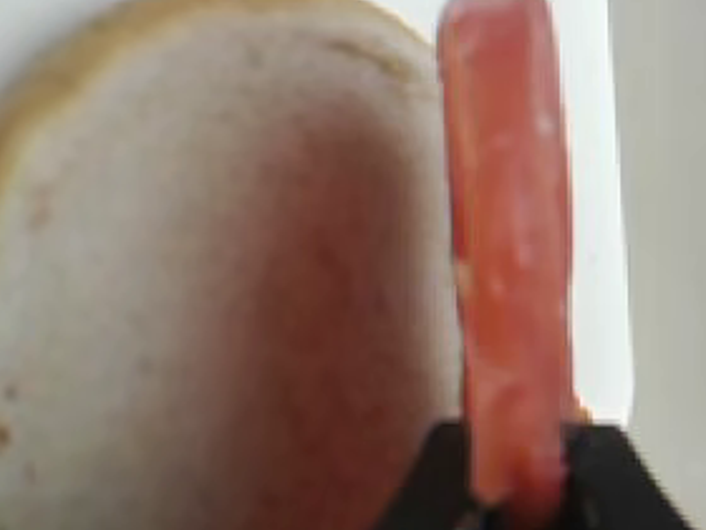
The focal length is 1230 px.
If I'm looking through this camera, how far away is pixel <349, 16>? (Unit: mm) 142
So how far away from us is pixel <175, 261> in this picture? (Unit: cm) 12.7
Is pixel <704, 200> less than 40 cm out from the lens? Yes.
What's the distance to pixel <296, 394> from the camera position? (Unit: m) 0.143
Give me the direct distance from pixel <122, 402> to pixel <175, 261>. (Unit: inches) 0.6
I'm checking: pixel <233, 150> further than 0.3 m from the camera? No.
